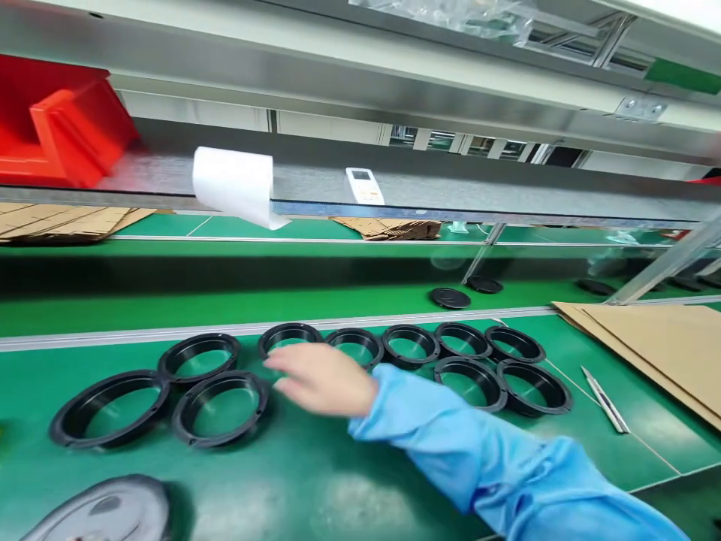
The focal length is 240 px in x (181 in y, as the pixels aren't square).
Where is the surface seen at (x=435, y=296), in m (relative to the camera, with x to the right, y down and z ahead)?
(0.225, 0.104, 0.730)

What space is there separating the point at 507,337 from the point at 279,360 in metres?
0.539

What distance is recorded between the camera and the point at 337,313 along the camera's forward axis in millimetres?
1412

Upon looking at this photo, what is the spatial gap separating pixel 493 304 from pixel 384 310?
75.9cm

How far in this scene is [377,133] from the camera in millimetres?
2080

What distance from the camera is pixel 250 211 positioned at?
338mm

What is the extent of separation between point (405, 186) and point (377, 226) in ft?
2.468

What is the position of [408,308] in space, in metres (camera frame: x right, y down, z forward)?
(0.293, 0.311, 1.476)

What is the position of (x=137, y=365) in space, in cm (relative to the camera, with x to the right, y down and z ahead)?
(-67.6, 38.1, 72.0)

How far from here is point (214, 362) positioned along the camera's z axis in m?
0.465

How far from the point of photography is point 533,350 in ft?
1.809

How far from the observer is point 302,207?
1.240 ft

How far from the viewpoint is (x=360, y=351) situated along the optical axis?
0.521m

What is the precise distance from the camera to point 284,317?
4.423 feet

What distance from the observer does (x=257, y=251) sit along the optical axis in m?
1.130
